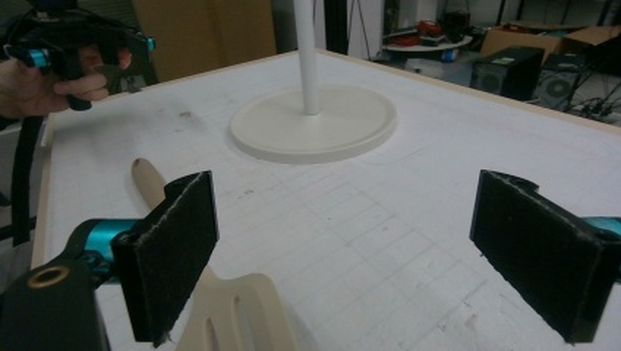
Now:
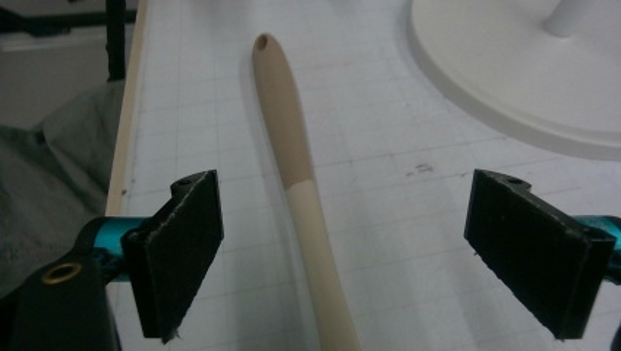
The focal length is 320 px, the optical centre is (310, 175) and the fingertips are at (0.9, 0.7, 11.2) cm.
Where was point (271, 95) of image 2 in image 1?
[145, 183]
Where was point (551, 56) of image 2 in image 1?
[311, 123]
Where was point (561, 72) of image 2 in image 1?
[317, 128]
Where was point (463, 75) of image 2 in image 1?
[263, 144]
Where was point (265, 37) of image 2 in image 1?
[138, 159]
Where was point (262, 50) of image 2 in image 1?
[137, 166]
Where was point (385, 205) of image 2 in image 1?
[227, 215]
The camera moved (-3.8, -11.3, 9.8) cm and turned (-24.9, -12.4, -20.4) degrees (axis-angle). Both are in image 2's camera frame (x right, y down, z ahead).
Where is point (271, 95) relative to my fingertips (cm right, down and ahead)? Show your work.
In image 1: (145, 183)
Lens distortion: small
Corrected for the turn = (145, 183) rotated by (24.9, 12.4, 20.4) degrees = (243, -7)
Disparity in y = -7 - 95 = -102 px
Pixels from centre = -7 - 175 = -182 px
Depth = (focal length * move down - pixels from centre * move ahead) / disparity = (320 * (-11.3) - (-182) * 9.8) / (-102) = (-3616 - (-1783.6)) / (-102) = -1832.4 / (-102) = 18.0 cm
Right of the camera = (x - centre x) * depth / focal length = (271 - 310) * 18.0 / 320 = -2.2 cm
Down from the camera = (y - centre y) * depth / focal length = (95 - 175) * 18.0 / 320 = -4.5 cm
Offset = (right, down, depth) - fingertips = (-2.2, -4.5, 18.0) - (0.9, 0.7, 11.2) = (-3.1, -5.2, 6.8) cm
Would the fingertips close on that exact spot? no
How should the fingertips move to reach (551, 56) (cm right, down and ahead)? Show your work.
In image 1: (311, 123)
Lens distortion: small
Corrected for the turn = (311, 123) rotated by (24.9, 12.4, 20.4) degrees = (439, -25)
Disparity in x = 439 - 551 = -112 px
Pixels from centre = 439 - 310 = 129 px
Depth = (focal length * move right - pixels from centre * move ahead) / disparity = (320 * (-3.8) - 129 * 9.8) / (-112) = (-1216 - 1264.2) / (-112) = -2480.2 / (-112) = 22.1 cm
Right of the camera ≈ 16.9 cm
Down from the camera ≈ -8.3 cm
Offset = (right, down, depth) - fingertips = (16.9, -8.3, 22.1) - (0.9, 0.7, 11.2) = (16.0, -9.0, 10.9) cm
Would the fingertips close on that exact spot? no
